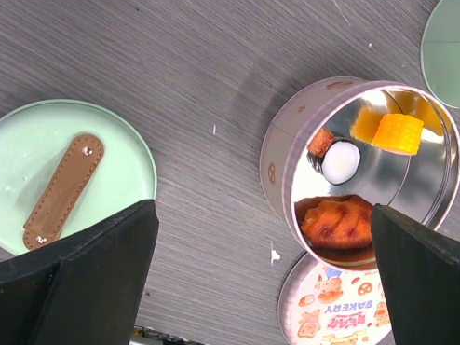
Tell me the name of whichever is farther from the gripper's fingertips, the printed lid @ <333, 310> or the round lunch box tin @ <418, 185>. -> printed lid
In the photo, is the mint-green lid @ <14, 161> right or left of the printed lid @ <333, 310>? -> left
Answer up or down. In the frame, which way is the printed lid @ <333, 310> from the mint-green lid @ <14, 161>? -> down
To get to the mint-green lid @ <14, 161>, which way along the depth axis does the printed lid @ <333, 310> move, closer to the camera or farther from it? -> closer
